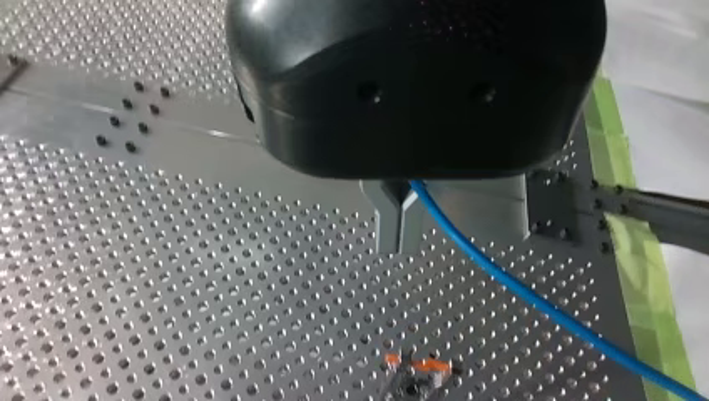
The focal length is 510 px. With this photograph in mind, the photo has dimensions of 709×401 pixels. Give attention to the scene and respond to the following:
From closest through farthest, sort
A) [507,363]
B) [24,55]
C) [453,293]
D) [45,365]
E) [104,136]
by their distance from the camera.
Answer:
[45,365] < [507,363] < [453,293] < [104,136] < [24,55]

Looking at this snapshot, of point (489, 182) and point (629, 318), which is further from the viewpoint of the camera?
point (489, 182)

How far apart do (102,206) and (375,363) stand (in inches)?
11.44

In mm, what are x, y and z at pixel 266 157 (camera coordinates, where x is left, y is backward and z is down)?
(99, -539, -62)

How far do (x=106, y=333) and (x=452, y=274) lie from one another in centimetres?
30.1

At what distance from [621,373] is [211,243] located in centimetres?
38.2

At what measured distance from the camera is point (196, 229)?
1.550 feet

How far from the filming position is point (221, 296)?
43.7cm

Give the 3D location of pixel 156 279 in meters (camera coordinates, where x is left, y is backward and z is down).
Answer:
(0.175, -0.437, 0.054)

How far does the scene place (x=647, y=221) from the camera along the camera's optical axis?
0.57 metres

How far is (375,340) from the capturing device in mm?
432

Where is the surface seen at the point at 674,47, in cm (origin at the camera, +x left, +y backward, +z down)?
(-50.6, -81.8, -27.2)

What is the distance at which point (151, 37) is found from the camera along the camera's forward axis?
63.0cm

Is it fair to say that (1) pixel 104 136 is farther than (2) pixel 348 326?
Yes

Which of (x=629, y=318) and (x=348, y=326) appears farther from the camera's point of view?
(x=629, y=318)

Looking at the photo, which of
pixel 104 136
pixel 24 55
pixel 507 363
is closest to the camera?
pixel 507 363

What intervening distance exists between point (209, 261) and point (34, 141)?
22.9 centimetres

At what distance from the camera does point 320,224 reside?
0.50m

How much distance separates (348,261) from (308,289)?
48 millimetres

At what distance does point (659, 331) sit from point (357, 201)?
1.025ft

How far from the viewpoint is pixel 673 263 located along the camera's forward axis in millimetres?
523

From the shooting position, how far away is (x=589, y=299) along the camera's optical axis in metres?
0.49

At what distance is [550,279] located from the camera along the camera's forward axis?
0.50 meters
